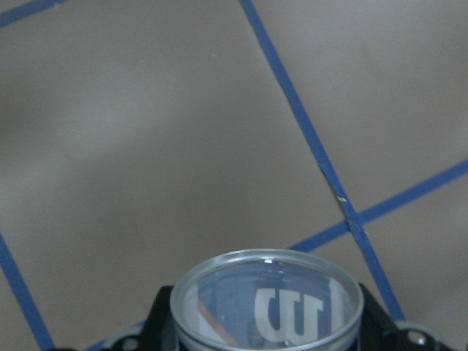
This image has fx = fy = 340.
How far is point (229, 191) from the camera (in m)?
0.253
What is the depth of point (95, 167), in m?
0.243
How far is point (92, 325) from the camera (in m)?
0.239
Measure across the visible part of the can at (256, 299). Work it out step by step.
Physical span ≈ 7.8 cm
Edge pixels: (170, 299), (363, 299)
Span in the image = 363 - 170 = 193 px
